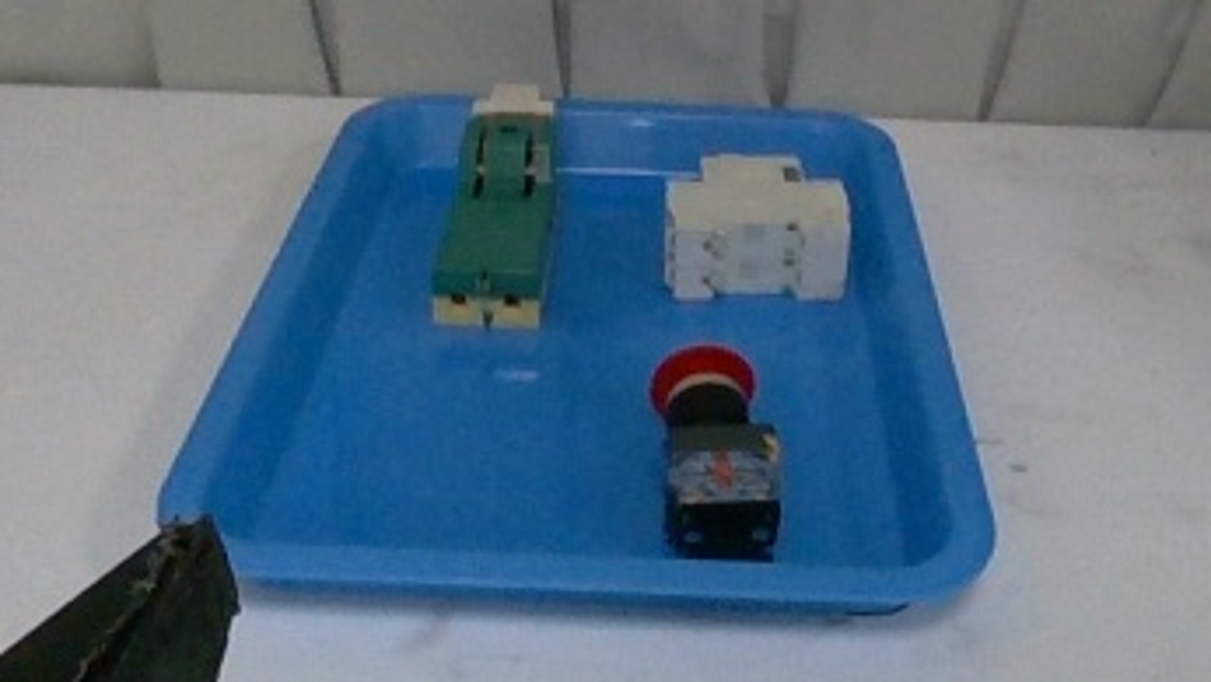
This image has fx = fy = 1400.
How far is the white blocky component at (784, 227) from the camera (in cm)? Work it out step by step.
Actual size ≈ 7.7 cm
Edges: (666, 227), (848, 227)
Size in pixels = 848 − 666 = 182 px
Distance = focal length × actual size ÷ size in pixels = 1400 × 7.7 ÷ 182 = 59.2 cm
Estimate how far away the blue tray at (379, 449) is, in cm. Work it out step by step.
Actual size ≈ 25.9 cm
Edges: (236, 336), (952, 367)
Size in pixels = √((952 − 236)² + (367 − 336)²) = 717 px
Distance = focal length × actual size ÷ size in pixels = 1400 × 25.9 ÷ 717 = 50.6 cm
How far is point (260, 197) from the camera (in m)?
0.662
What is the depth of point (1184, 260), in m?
0.639
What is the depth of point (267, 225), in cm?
63.9
